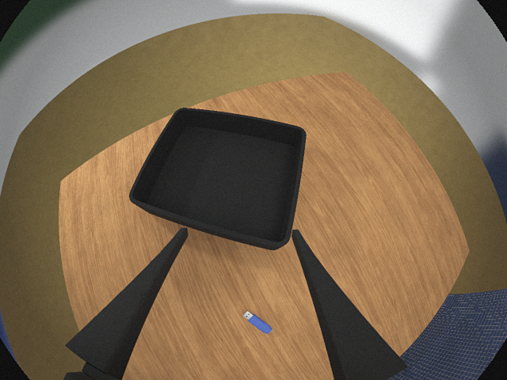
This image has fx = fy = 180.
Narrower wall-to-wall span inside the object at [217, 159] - 214 mm
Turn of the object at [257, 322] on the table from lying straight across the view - 41°
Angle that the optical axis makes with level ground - 67°
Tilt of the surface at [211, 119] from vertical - 0°
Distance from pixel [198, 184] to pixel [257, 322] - 271 mm
